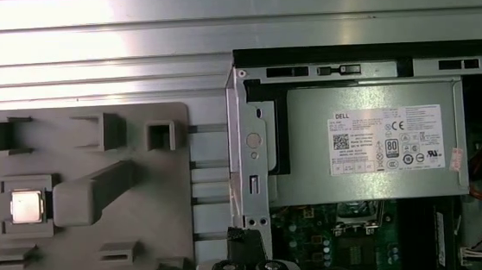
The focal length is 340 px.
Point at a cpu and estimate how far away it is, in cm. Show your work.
Pixel: (28, 206)
Edge pixels: (10, 207), (43, 207)
Apparent size = 43 − 10 = 33 px
Real size ≈ 3.4 cm
Distance from the camera = focal length × real size / apparent size = 340 × 3.4 / 33 = 35.0 cm
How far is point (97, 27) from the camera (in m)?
0.383
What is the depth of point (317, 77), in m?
0.216
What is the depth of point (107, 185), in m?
0.282
